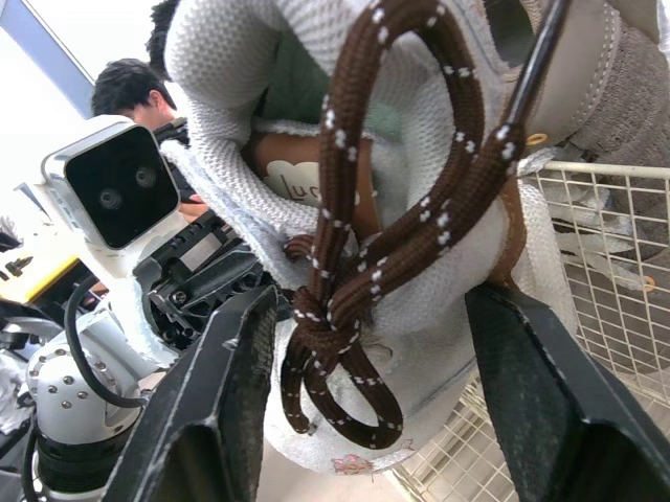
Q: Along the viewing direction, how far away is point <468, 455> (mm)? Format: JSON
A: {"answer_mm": 279}
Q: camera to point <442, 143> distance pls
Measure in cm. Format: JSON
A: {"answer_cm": 6.7}
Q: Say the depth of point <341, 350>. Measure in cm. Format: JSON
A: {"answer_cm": 7.7}
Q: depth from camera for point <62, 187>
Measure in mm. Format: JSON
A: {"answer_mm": 149}
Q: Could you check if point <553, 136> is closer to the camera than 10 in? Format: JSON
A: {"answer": true}
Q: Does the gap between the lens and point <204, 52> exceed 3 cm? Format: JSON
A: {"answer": true}
